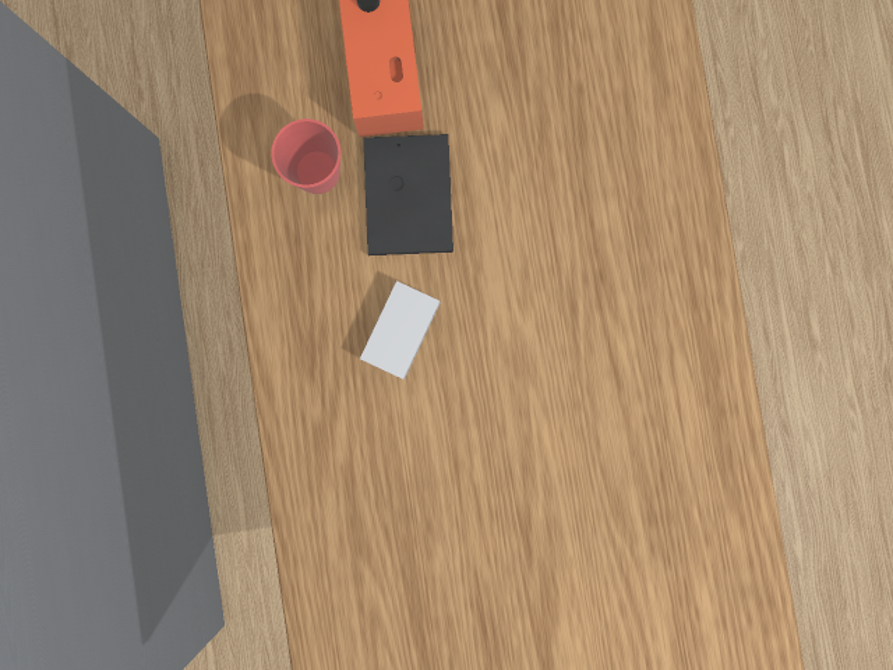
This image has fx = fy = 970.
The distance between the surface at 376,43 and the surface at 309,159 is 0.16 meters.
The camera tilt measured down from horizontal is 87°.
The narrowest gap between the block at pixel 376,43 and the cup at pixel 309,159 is 0.03 meters.
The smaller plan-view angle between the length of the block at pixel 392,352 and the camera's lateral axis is 65°.
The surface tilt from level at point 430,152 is 0°.
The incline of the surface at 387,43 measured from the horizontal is 0°.
